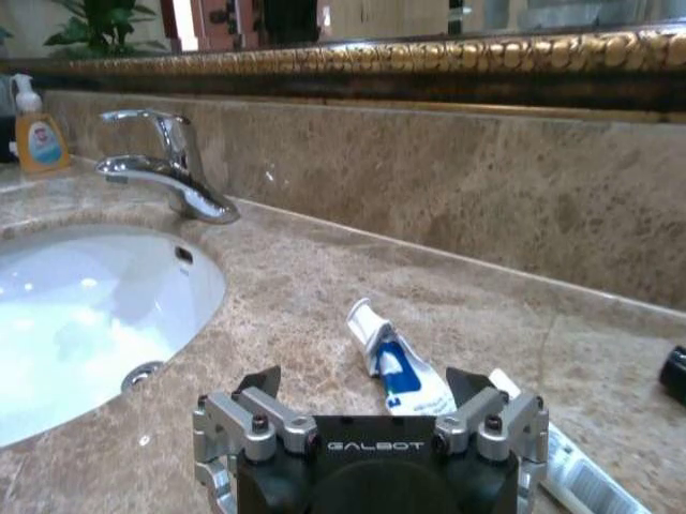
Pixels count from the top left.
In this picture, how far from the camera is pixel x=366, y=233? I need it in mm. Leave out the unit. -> 469
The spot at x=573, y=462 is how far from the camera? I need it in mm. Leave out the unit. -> 184
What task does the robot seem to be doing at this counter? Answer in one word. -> Tidying
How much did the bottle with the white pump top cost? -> I can't tell from the photo what the bottle cost.
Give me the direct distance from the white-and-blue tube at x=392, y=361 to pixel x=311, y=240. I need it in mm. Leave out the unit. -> 237
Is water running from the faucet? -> No, no water is coming out of the faucet.
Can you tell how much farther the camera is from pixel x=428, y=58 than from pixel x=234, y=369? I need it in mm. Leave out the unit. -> 90
